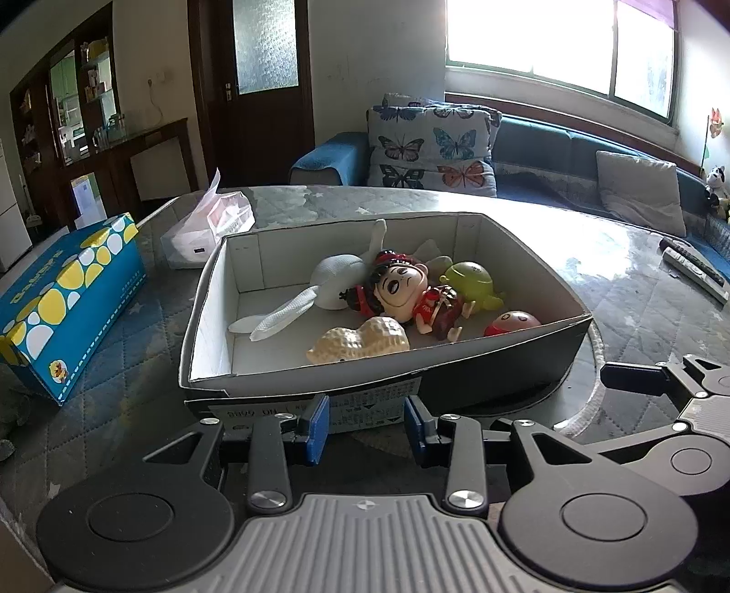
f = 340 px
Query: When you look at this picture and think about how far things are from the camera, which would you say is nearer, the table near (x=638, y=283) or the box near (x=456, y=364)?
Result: box
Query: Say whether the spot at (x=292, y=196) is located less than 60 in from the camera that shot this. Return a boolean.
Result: True
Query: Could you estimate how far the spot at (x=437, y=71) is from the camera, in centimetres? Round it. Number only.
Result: 149
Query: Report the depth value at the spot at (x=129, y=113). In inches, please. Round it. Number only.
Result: 70
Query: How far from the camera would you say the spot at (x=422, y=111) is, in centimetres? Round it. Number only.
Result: 138
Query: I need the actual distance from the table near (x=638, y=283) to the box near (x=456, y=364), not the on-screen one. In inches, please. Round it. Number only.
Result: 15
